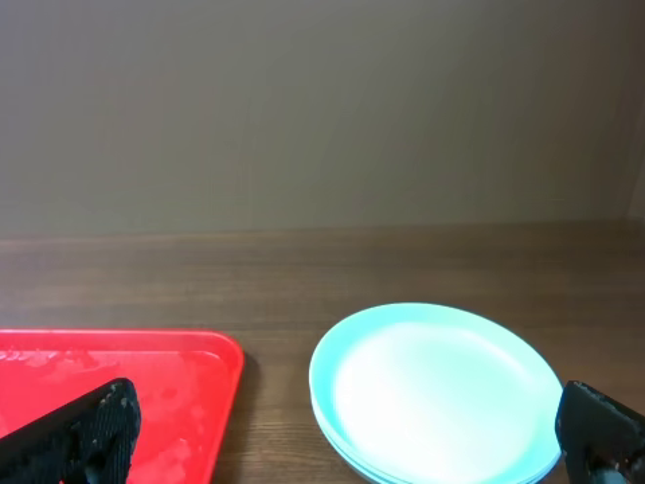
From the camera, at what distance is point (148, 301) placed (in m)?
0.471

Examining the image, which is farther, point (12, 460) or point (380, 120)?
point (380, 120)

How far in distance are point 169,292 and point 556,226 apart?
0.535 m

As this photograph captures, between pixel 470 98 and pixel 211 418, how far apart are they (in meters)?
0.482

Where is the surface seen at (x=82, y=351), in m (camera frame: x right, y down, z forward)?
(-0.211, 0.097, 0.397)

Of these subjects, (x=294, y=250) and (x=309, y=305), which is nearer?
(x=309, y=305)

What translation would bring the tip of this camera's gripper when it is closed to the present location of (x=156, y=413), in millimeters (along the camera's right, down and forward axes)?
(-128, 93, 235)

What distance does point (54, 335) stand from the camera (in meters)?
0.404

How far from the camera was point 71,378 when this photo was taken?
1.200ft

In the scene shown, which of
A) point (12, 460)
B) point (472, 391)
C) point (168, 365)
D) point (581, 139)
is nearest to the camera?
point (12, 460)

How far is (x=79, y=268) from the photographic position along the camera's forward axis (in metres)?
0.543

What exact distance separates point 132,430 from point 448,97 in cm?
55.6

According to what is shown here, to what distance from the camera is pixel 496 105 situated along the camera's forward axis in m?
0.564

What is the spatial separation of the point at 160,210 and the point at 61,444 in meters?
0.576

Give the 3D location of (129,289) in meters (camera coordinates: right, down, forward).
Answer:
(-0.212, 0.053, 0.494)

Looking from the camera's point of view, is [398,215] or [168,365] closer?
[168,365]

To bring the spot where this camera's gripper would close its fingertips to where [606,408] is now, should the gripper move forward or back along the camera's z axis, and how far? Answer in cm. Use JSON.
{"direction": "back", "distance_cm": 1.9}

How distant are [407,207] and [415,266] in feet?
0.415

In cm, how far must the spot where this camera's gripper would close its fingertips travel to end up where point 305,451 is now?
23.0

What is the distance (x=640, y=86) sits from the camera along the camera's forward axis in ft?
1.823

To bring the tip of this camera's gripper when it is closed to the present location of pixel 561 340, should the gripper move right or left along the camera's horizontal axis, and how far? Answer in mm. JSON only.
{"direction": "right", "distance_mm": 217}

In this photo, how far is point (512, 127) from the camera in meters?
0.577

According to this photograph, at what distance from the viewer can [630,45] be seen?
0.533 meters

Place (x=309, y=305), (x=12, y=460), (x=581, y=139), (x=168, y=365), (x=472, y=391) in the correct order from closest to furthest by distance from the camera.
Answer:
(x=12, y=460)
(x=472, y=391)
(x=168, y=365)
(x=309, y=305)
(x=581, y=139)

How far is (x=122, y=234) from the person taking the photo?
625mm

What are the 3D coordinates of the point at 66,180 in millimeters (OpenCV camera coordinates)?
(-337, -81, 593)

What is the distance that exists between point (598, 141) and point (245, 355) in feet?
1.815
